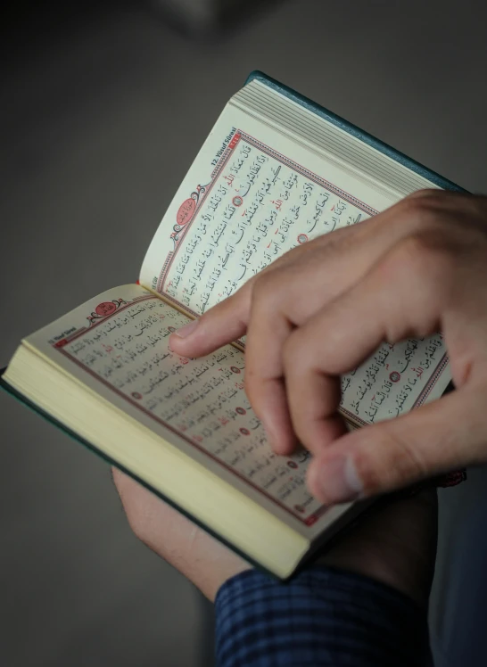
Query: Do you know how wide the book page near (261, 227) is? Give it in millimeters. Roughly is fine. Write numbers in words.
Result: one hundred one millimetres
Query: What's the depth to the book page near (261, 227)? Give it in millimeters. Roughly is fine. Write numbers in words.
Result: five hundred thirty-eight millimetres
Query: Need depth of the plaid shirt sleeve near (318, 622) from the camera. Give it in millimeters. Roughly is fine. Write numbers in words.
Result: four hundred sixty-four millimetres
